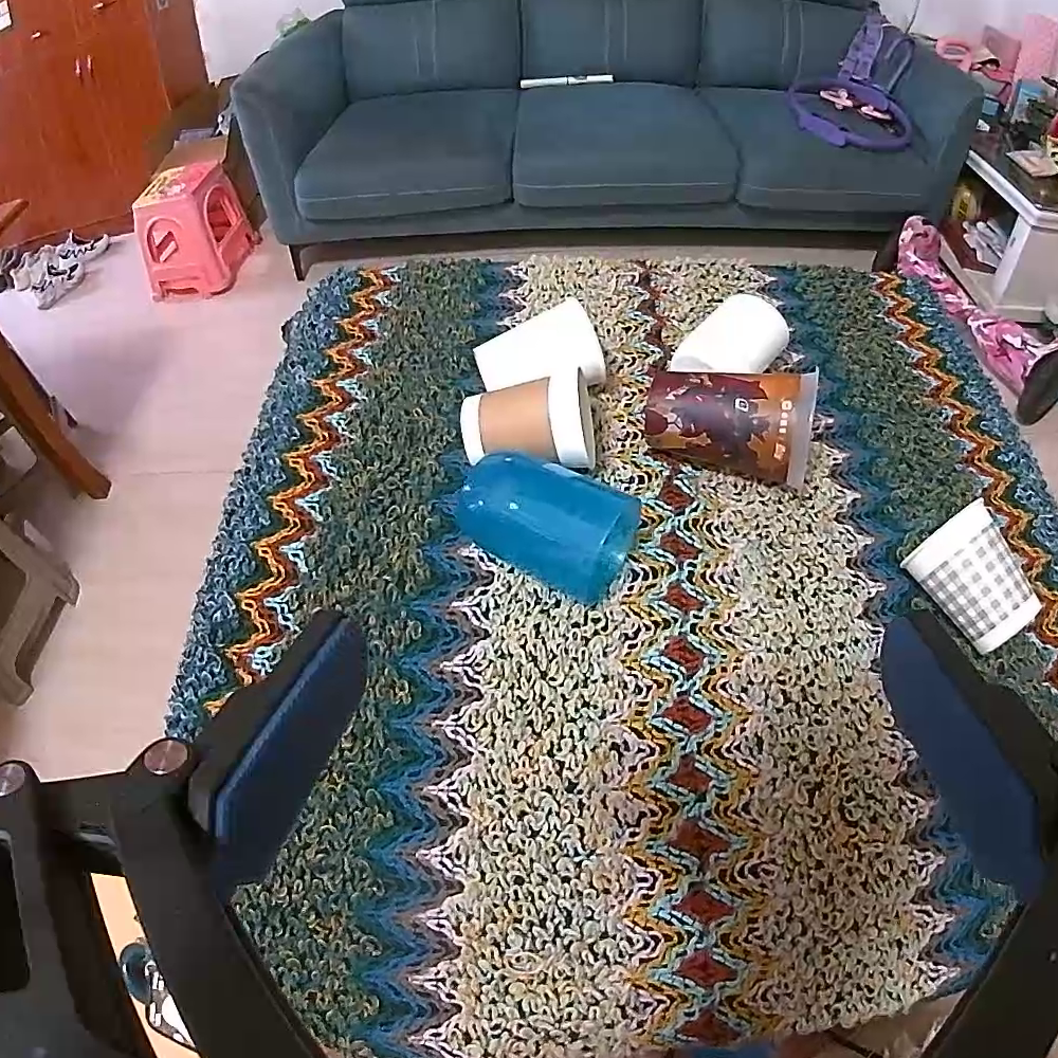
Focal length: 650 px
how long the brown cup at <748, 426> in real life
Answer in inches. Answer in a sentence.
The span of the brown cup at <748, 426> along its longest direction is 4 in.
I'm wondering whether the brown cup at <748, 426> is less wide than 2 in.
no
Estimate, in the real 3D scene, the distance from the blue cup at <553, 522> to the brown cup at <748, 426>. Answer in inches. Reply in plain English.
Straight-line distance, the blue cup at <553, 522> to the brown cup at <748, 426>: 6 in.
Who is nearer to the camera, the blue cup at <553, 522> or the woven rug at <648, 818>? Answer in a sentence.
Measured from the camera, the closer of the blue cup at <553, 522> and the woven rug is the woven rug.
